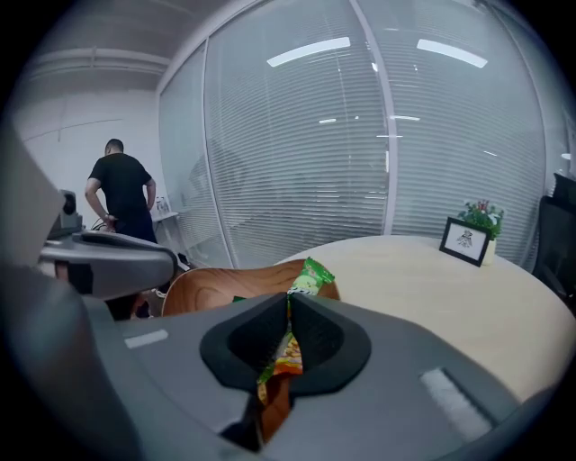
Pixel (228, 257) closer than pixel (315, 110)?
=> no
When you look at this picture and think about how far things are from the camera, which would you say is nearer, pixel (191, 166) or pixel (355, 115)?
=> pixel (355, 115)
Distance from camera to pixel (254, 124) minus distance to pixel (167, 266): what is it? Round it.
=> about 21 inches
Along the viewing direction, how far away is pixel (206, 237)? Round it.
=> about 48 inches
